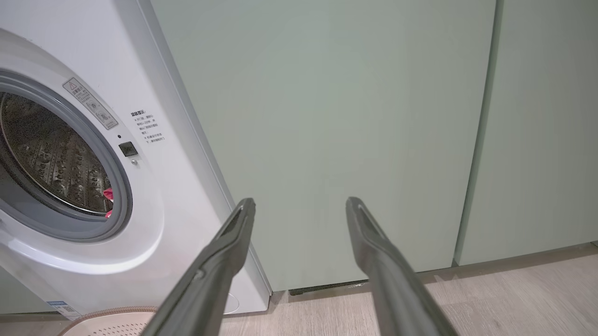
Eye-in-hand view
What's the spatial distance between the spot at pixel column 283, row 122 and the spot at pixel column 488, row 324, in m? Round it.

0.60 metres

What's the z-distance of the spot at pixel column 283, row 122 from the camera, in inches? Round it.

14 inches

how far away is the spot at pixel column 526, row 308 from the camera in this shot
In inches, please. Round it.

19 inches

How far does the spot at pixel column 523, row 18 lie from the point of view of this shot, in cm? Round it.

28 centimetres

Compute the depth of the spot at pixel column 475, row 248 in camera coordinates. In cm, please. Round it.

49 centimetres

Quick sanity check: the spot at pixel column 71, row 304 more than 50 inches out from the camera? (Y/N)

N

